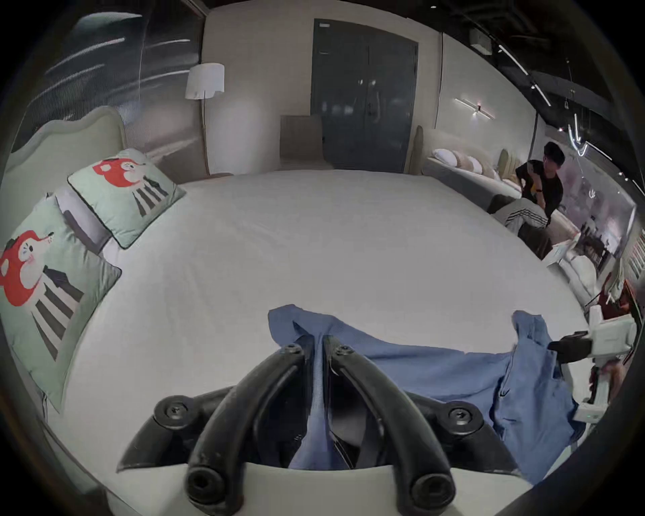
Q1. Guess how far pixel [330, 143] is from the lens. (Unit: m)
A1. 2.22 m

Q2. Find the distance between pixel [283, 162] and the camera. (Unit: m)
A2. 1.45 m

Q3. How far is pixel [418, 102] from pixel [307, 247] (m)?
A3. 3.00 m

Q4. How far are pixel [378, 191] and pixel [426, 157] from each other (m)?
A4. 2.27 m

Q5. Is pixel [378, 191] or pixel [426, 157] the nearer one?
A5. pixel [378, 191]

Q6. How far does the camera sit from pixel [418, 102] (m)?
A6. 1.90 m

